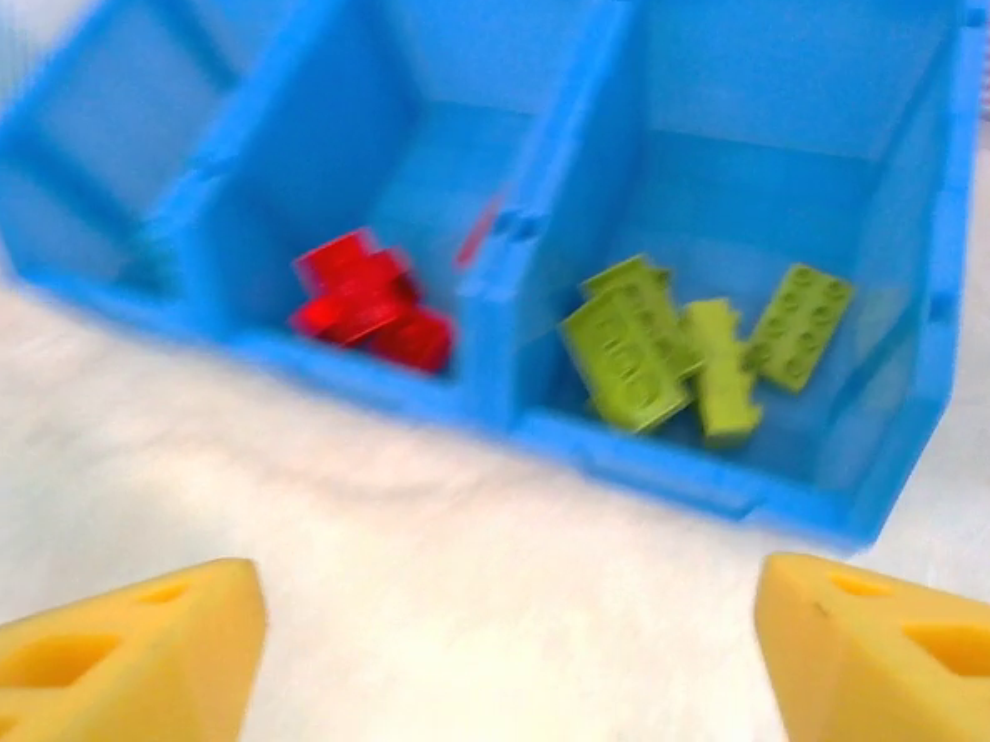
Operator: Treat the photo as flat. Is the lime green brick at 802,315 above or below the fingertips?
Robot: Above
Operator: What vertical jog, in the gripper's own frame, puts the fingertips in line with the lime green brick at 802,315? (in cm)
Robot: down by 5.6
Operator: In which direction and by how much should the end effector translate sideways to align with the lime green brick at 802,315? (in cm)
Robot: right by 14.7
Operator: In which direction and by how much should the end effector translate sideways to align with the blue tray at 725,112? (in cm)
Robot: right by 12.6
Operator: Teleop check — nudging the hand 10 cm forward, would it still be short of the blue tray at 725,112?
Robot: Yes
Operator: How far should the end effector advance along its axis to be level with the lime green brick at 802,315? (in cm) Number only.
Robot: 22.6
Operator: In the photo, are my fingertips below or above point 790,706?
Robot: Above
